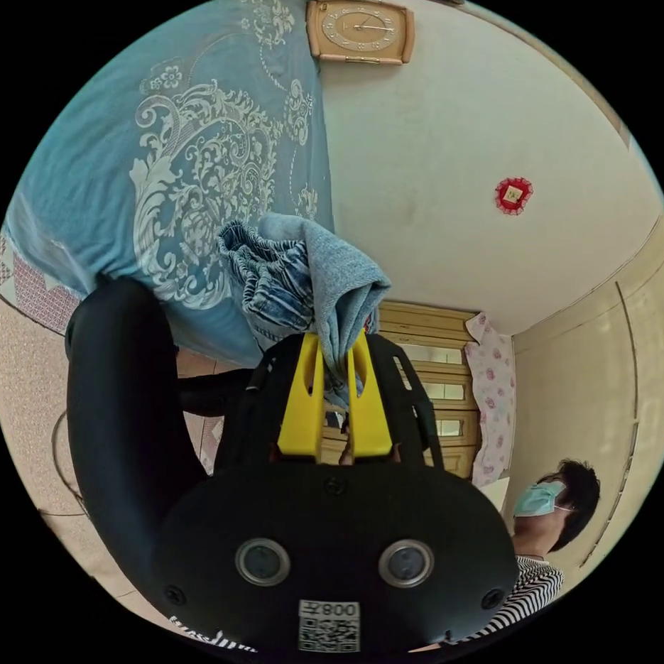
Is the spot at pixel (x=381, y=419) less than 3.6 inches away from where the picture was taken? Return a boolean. True
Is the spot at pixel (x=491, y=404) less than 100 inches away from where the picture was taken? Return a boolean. True
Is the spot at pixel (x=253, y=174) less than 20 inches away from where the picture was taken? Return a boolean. True
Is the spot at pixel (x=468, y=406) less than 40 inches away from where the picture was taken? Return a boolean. False
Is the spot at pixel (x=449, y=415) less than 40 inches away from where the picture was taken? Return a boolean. False
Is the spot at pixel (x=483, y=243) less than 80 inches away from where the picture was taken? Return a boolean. True
